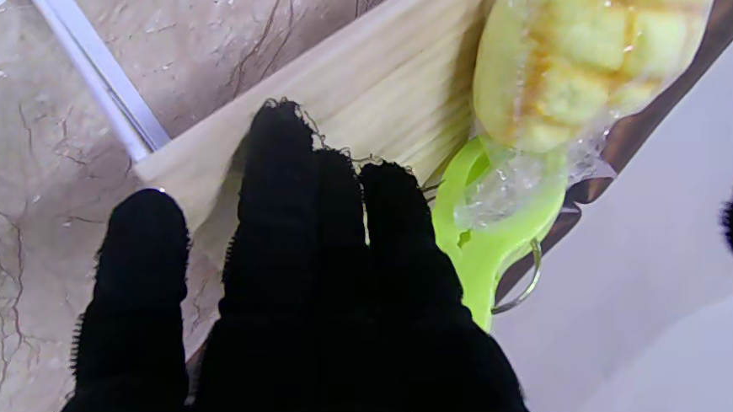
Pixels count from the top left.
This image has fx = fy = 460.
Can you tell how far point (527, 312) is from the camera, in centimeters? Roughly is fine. Roughly 42 centimeters
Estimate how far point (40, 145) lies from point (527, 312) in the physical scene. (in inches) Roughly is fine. Roughly 16 inches
